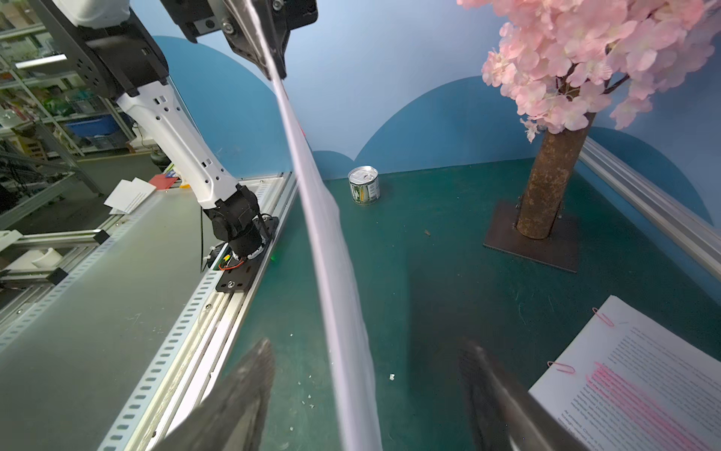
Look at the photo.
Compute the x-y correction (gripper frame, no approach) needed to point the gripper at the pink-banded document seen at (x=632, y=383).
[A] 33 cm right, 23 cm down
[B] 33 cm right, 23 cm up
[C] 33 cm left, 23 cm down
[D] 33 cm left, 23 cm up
A
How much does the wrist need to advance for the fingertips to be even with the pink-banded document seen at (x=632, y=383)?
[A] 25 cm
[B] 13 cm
B
